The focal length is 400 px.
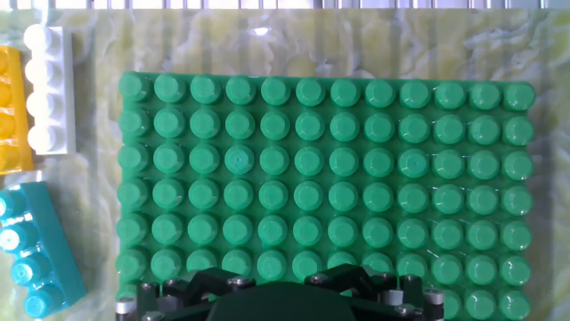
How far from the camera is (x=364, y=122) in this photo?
370mm

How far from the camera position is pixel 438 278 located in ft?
1.205

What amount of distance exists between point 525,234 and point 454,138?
0.354 ft

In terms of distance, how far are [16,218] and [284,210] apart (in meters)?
0.251

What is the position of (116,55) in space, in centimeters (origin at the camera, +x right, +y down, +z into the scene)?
(-17.9, -10.6, 42.3)

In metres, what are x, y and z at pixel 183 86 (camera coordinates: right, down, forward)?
(-0.093, -0.064, 0.363)

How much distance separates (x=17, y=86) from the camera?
41.0cm

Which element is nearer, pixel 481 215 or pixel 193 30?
pixel 481 215

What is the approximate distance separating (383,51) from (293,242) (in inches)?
8.76

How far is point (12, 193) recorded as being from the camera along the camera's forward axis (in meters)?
0.373

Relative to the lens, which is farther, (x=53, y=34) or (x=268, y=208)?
(x=53, y=34)

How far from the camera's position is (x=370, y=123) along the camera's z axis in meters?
0.365

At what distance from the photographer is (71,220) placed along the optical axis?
0.422m

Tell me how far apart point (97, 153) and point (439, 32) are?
1.259 feet

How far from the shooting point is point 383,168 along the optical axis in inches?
14.36

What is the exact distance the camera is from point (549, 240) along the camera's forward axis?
0.436 metres

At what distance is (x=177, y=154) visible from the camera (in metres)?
0.361

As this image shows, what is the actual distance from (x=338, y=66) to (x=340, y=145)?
10.4 cm

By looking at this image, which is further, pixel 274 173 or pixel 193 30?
pixel 193 30

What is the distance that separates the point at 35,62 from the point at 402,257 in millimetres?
392

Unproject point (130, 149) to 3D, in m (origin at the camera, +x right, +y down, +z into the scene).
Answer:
(-0.140, -0.007, 0.360)
